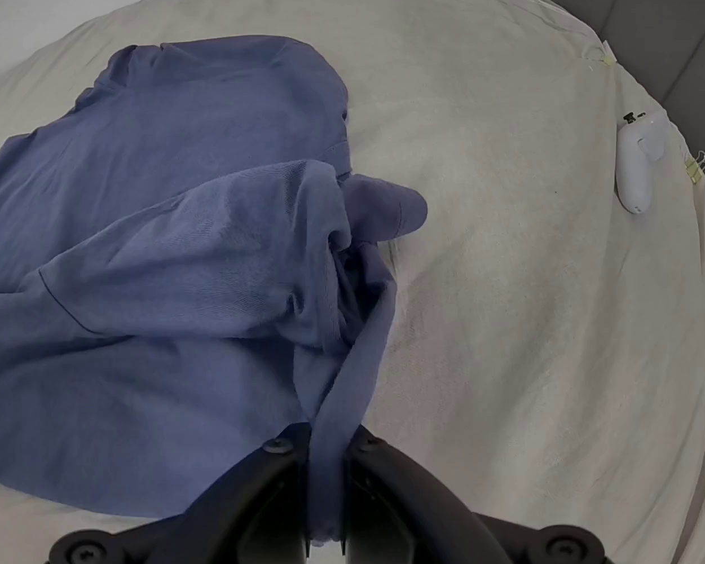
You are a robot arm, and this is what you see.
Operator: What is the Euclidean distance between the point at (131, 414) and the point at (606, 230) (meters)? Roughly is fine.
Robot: 0.32 metres.
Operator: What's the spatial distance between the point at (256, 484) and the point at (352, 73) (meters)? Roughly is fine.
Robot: 0.28 metres.
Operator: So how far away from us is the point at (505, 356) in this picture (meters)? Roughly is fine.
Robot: 0.15 metres.
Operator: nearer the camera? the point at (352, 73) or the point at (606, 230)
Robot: The point at (606, 230).
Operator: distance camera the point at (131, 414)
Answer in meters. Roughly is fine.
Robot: 0.13 metres.
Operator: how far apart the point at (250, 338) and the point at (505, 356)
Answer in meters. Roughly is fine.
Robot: 0.13 metres.
